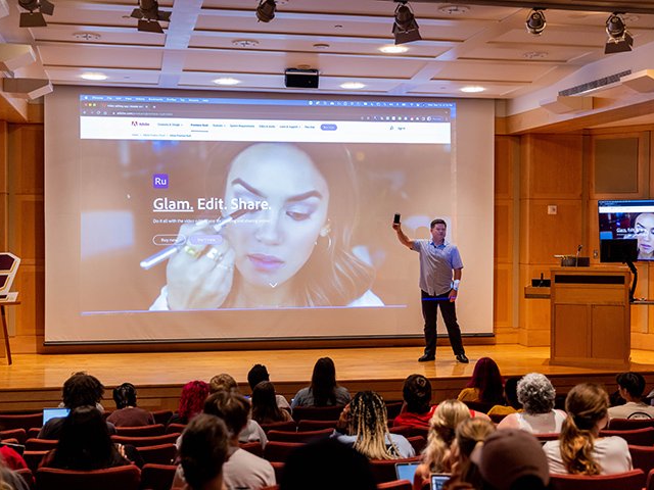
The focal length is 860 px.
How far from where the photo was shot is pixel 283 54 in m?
8.45

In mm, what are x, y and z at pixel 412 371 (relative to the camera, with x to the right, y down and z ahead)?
(864, 1278, 8710)

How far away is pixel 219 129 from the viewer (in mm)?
10416

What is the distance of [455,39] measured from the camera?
7.80 meters

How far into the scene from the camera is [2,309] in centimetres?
907

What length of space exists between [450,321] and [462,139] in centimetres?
293

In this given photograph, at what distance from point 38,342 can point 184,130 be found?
305 centimetres

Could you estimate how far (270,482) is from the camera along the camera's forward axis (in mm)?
3287

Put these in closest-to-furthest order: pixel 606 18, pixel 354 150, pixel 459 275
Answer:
pixel 606 18
pixel 459 275
pixel 354 150

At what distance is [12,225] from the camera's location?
10.1 metres

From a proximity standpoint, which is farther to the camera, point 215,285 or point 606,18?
point 215,285

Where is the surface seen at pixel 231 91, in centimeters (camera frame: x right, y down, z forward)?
(-116, -186, 1043)

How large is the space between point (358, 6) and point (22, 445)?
4067mm

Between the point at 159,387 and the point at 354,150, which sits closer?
the point at 159,387

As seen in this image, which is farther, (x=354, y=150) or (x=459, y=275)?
(x=354, y=150)

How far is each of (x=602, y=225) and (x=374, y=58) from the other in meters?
4.05

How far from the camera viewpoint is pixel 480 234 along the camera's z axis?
36.3ft

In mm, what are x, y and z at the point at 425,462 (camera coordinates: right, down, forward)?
(376, 832, 3281)

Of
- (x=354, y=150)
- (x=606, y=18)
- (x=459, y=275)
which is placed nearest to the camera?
(x=606, y=18)

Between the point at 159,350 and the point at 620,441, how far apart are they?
7.51 metres

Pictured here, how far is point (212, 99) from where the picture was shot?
10392mm

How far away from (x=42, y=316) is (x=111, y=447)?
22.7ft

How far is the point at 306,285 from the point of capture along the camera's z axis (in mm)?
10610
